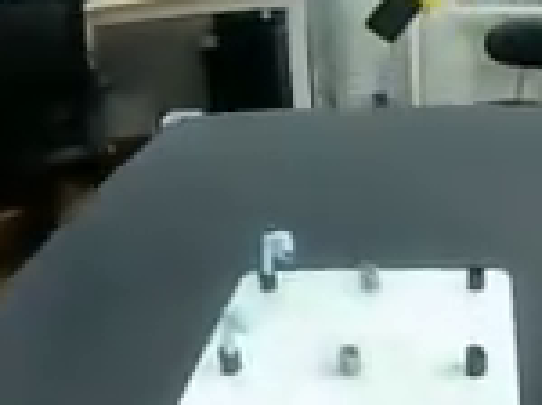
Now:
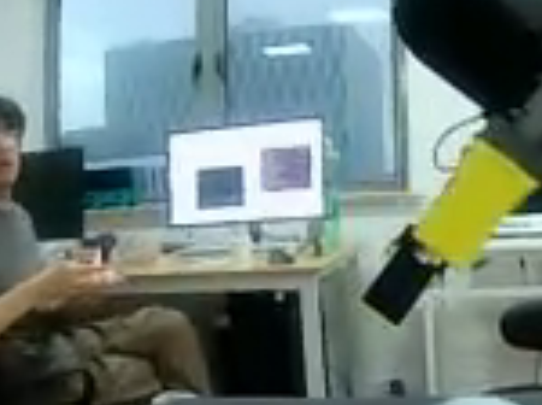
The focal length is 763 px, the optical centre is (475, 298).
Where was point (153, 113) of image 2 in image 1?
out of view
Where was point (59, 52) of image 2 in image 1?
out of view
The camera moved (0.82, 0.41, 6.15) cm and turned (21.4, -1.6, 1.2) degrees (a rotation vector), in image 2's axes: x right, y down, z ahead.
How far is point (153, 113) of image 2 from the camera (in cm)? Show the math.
Same point in image 1: out of view, so can't triangulate
Estimated depth ~ 301.8 cm
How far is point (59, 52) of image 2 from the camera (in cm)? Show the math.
Same point in image 1: out of view, so can't triangulate
Estimated depth ~ 298.8 cm
